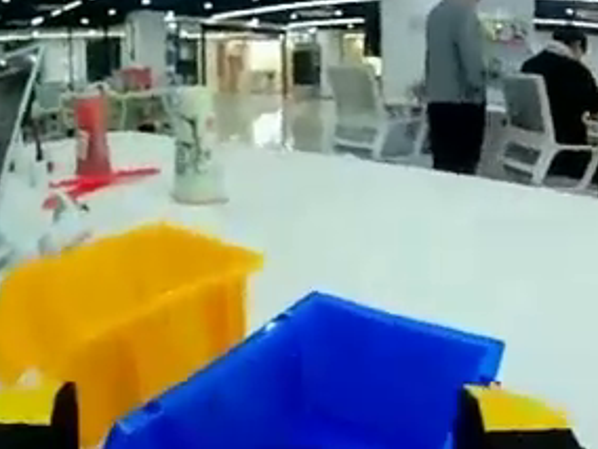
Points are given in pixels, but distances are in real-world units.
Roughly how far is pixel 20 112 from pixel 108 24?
16.615ft

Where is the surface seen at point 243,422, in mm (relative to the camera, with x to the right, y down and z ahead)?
(-25, 94, 195)

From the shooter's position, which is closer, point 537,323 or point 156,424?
point 156,424

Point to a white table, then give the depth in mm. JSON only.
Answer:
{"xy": [592, 264], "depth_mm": 442}

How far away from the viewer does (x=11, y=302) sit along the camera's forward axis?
0.243 meters

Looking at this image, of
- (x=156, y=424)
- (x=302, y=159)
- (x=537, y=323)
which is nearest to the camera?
(x=156, y=424)

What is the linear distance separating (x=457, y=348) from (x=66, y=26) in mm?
5628

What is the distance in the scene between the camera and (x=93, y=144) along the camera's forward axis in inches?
32.90

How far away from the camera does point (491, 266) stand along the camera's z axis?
1.487ft

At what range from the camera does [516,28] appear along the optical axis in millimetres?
3094

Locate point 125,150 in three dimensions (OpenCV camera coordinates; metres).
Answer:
(-0.457, -0.190, 1.099)

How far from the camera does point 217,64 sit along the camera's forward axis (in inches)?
188.05

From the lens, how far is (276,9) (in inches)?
182.52

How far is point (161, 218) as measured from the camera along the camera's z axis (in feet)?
1.967

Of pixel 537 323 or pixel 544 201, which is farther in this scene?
pixel 544 201

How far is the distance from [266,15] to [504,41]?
2708mm

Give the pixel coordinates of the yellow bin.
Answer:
(118, 306)

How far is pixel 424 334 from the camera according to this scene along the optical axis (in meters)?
0.212
